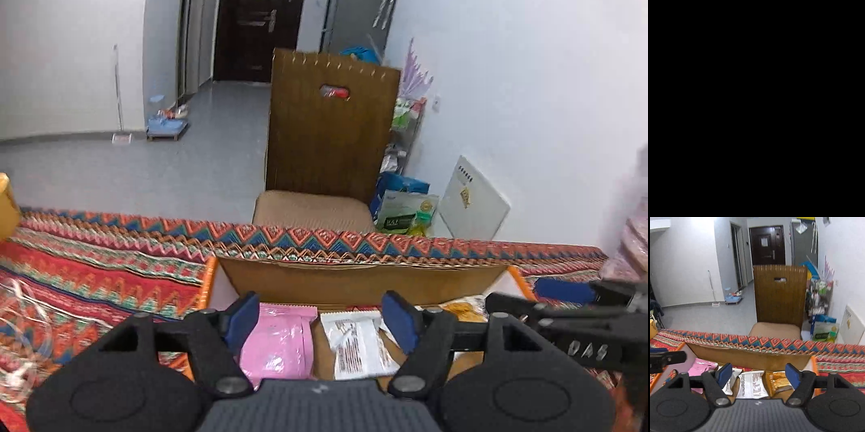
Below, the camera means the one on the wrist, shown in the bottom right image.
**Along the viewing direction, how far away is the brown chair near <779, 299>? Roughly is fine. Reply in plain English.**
The distance from the camera to the brown chair near <779, 299> is 35 inches.

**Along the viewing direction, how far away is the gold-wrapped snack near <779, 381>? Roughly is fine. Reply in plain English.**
The distance from the camera to the gold-wrapped snack near <779, 381> is 9 inches.

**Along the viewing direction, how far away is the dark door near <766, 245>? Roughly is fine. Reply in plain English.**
The distance from the camera to the dark door near <766, 245> is 144 inches.

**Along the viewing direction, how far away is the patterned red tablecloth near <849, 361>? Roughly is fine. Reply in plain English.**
The distance from the camera to the patterned red tablecloth near <849, 361> is 11 inches.

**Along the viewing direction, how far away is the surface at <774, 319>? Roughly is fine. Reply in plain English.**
The distance from the camera to the surface at <774, 319> is 38 inches.

